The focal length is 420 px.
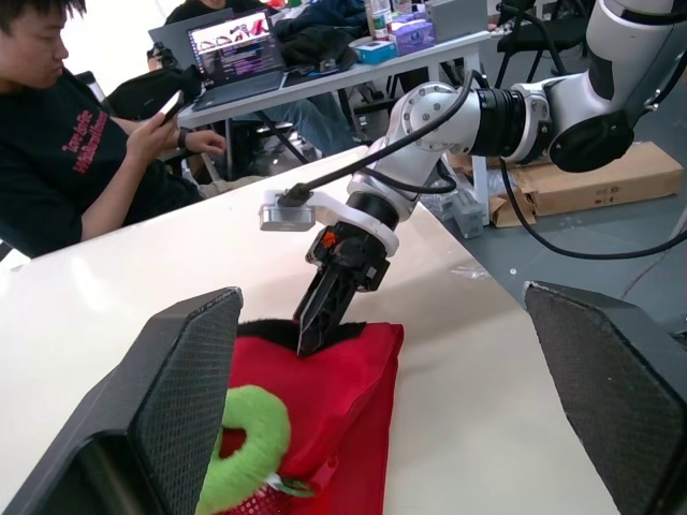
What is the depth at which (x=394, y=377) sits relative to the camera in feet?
1.010

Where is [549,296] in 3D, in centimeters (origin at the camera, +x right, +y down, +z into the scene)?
(4.5, 0.9, 9.3)

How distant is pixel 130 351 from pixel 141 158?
0.948 m

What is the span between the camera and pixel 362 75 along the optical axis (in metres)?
1.226

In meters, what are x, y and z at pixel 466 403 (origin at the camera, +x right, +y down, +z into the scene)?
(0.081, 0.098, 0.282)

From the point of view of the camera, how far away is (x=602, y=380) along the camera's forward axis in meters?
0.073

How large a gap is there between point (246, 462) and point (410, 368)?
13.5 cm

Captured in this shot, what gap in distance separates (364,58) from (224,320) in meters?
1.287

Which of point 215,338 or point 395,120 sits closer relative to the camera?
point 215,338

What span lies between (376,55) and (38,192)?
0.916 meters

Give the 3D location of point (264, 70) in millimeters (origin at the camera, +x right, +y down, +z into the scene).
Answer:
(-268, -626, 1396)

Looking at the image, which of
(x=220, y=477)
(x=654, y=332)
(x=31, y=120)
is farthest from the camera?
(x=31, y=120)

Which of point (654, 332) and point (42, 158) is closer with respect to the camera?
point (654, 332)

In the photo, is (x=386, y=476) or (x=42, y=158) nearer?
(x=386, y=476)

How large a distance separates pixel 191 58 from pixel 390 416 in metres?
1.478

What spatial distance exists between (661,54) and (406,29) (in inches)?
41.53

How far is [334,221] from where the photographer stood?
329 millimetres

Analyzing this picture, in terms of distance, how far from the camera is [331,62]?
126.8 cm

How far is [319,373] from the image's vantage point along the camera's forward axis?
30.3cm

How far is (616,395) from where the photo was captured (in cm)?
6.9

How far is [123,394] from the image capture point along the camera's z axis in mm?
60

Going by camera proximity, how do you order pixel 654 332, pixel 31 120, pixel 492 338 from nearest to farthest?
pixel 654 332, pixel 492 338, pixel 31 120

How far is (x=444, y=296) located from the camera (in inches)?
14.50
